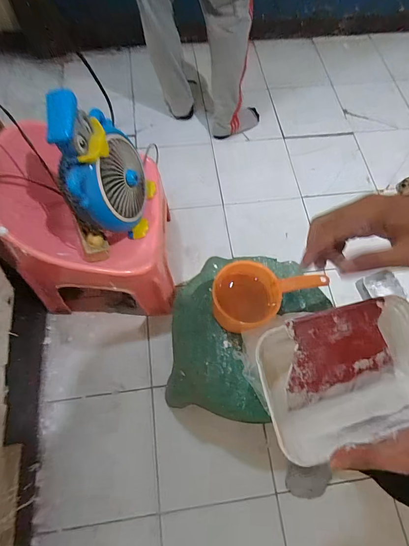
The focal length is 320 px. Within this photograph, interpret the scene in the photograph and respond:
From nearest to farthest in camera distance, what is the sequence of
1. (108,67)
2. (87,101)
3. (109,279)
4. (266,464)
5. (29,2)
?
(109,279), (266,464), (29,2), (108,67), (87,101)

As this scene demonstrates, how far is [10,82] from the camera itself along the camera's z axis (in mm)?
1274

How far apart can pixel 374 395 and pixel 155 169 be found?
752 millimetres

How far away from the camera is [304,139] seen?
124.4cm

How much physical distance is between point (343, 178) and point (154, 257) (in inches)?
35.59

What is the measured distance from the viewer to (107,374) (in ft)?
2.953

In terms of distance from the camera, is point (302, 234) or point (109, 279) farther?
point (302, 234)

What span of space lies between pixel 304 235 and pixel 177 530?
91.5 centimetres

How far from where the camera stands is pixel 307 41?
1.503 meters

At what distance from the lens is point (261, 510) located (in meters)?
0.789

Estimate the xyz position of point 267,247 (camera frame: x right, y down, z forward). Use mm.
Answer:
(221, -90, 1118)

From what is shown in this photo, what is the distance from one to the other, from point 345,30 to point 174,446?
1.878 meters

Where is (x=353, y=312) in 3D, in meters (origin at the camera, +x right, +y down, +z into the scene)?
(0.142, 0.037, 0.306)

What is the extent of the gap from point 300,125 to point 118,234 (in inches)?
42.26

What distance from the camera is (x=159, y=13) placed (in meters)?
0.928

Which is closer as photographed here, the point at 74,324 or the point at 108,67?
the point at 74,324

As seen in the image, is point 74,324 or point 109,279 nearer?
point 109,279

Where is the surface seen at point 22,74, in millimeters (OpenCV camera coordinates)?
(-721, -789, 1268)

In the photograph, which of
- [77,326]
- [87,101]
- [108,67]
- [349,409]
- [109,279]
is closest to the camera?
[349,409]

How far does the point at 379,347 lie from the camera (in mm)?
320

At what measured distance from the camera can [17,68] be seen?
49.17 inches

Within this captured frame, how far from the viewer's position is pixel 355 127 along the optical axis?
1.330m

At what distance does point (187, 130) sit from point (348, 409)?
45.16 inches
